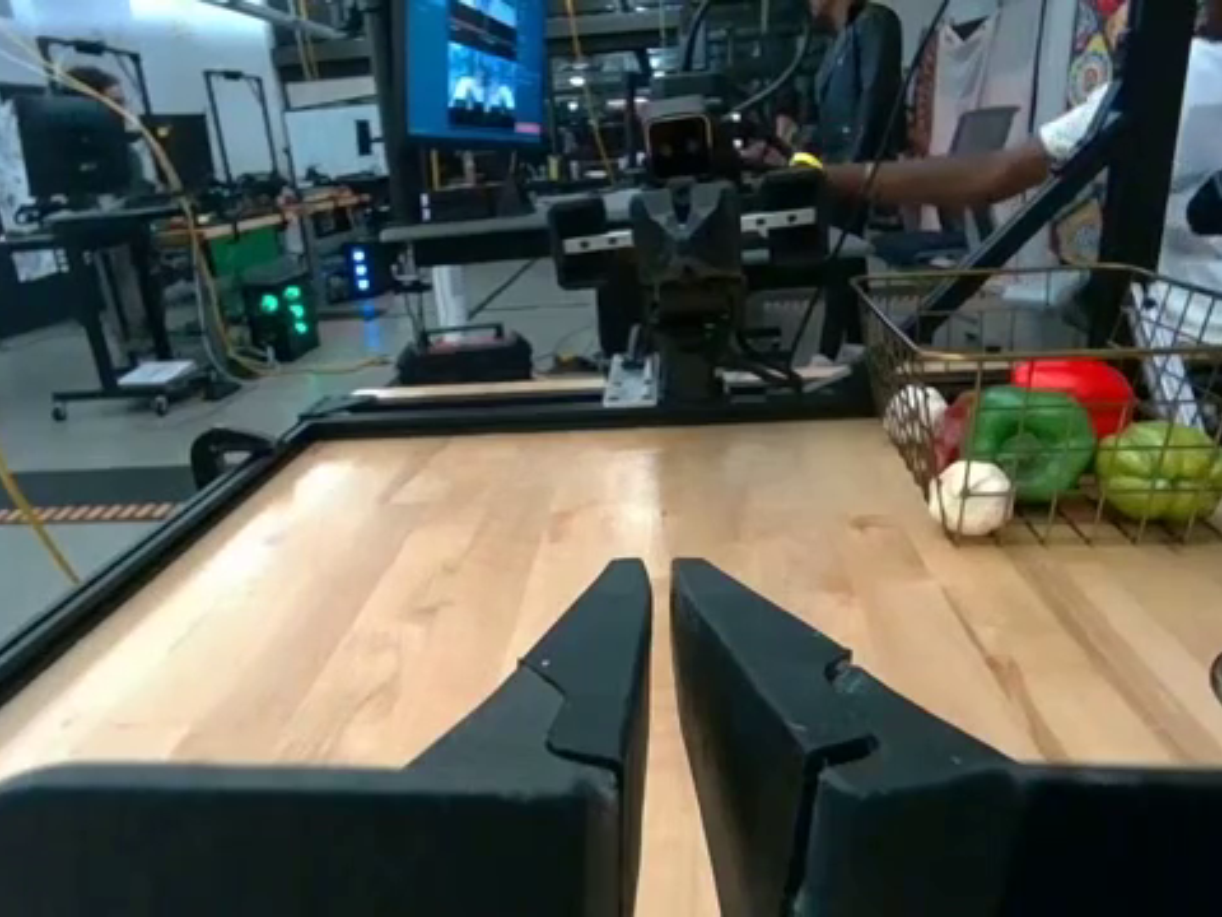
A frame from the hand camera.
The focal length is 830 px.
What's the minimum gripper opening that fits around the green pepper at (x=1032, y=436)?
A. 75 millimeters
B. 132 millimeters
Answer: A
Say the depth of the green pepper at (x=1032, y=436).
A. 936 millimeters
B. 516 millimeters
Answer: B
